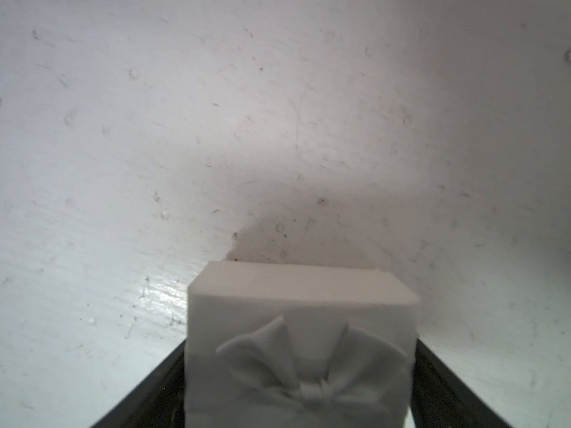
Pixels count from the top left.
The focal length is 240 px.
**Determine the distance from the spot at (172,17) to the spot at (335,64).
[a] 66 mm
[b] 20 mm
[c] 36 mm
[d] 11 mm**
[a] 66 mm

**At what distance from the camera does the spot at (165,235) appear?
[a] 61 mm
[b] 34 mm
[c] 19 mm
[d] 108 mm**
[d] 108 mm

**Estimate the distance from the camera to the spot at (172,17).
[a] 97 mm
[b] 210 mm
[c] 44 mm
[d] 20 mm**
[a] 97 mm

